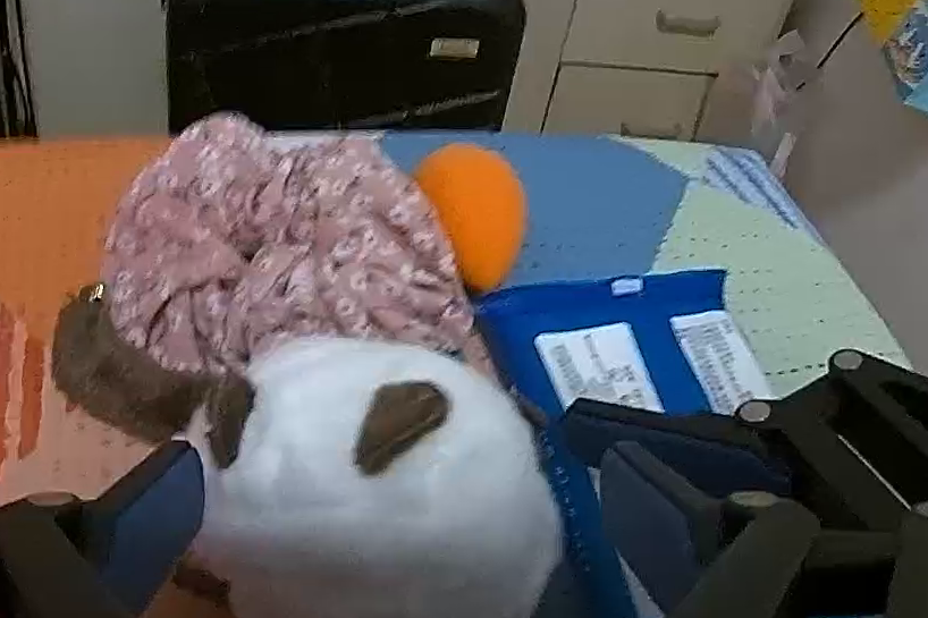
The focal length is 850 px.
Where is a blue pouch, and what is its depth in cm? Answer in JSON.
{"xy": [624, 343], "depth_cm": 24.2}
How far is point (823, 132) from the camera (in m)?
1.052
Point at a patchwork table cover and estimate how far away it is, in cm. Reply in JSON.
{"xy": [11, 218], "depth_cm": 27.5}
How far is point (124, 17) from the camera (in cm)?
95.8
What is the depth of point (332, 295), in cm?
22.0
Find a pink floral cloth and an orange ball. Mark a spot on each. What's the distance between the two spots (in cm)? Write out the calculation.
Pink floral cloth: at (272, 252), depth ≈ 22.4 cm
Orange ball: at (477, 218), depth ≈ 26.5 cm
Gap in the image plane ≈ 5.9 cm
Depth gap = 26.5 - 22.4 = 4.1 cm
Total distance = sqrt(gap in the image plane^2 + depth gap^2) = sqrt(5.9^2 + 4.1^2) = 7.2 cm
